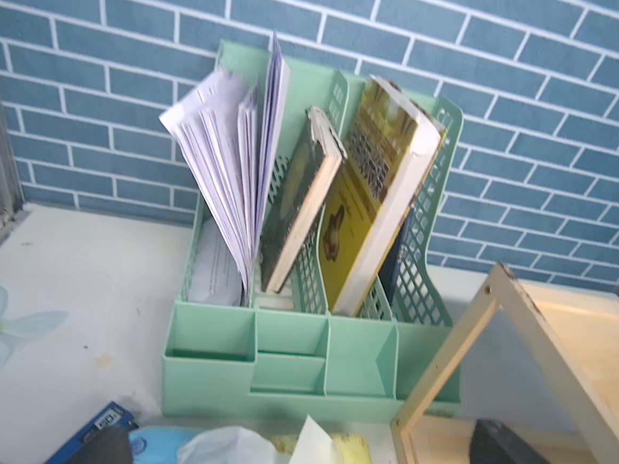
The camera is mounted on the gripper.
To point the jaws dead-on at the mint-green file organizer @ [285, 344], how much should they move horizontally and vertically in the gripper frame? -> Left by 0.7 inches, down by 8.5 inches.
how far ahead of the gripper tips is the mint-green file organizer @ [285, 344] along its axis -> 9.8 inches.
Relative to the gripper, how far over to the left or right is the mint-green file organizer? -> Left by 0.7 inches.
